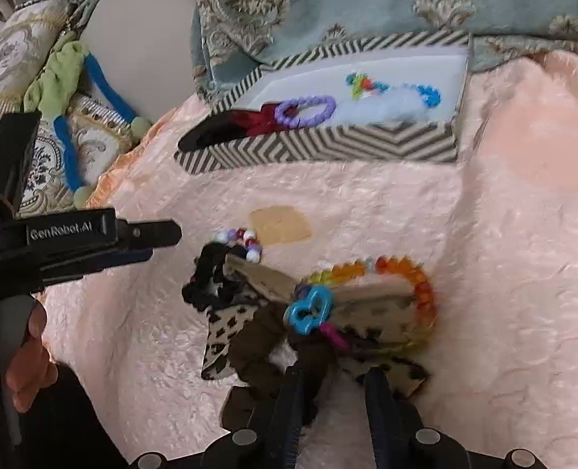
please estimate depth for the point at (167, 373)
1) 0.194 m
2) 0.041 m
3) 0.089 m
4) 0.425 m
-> 1)
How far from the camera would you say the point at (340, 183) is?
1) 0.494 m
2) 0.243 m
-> 2)
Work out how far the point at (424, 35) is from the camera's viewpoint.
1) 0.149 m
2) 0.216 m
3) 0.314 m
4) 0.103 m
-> 3)
